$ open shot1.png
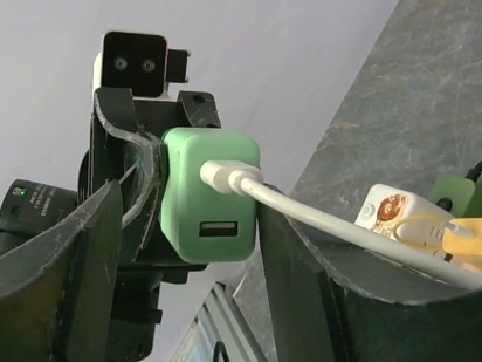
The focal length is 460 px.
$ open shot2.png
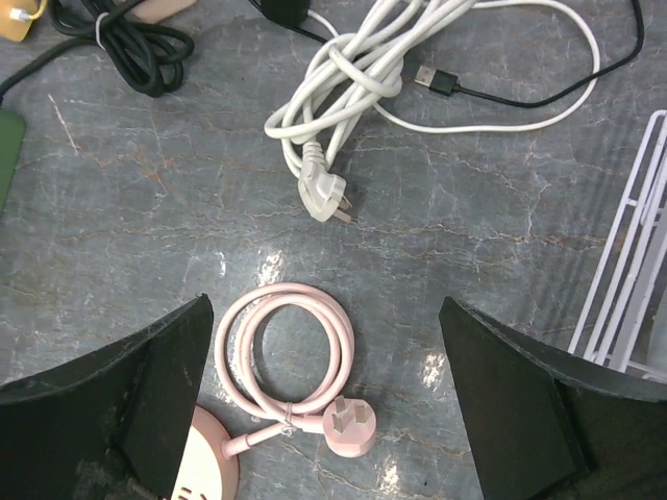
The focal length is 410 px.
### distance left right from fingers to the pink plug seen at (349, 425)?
right by 14 mm

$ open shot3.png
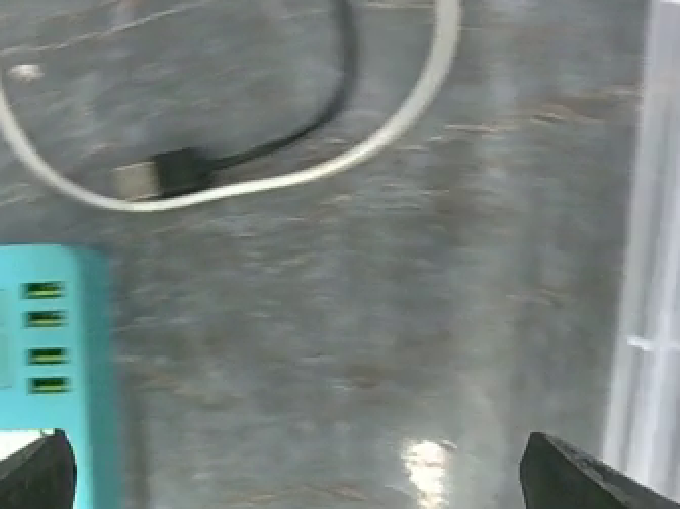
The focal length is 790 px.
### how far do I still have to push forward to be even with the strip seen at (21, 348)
roughly 88 mm

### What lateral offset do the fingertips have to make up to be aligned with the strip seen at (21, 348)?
left by 94 mm

